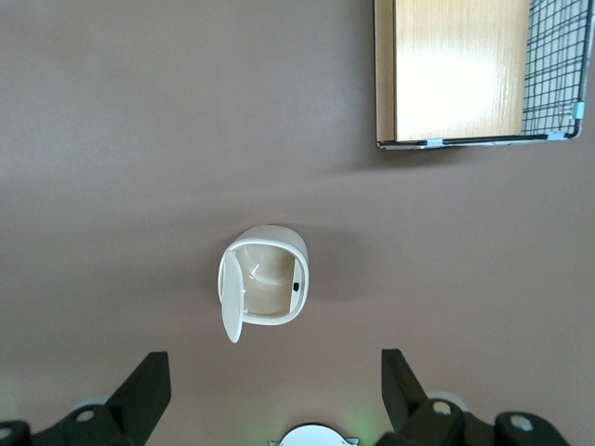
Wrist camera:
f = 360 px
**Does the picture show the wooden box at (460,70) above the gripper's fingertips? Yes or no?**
Yes

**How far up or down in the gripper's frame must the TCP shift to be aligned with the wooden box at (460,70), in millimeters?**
207 mm up

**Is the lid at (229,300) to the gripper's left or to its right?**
Left

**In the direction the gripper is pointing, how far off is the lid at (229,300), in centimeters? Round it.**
~37 cm

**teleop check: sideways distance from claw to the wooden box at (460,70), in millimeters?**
208 mm to the right

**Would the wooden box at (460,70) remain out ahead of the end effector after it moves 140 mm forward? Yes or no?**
Yes

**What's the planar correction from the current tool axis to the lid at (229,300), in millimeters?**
101 mm to the left and 110 mm down

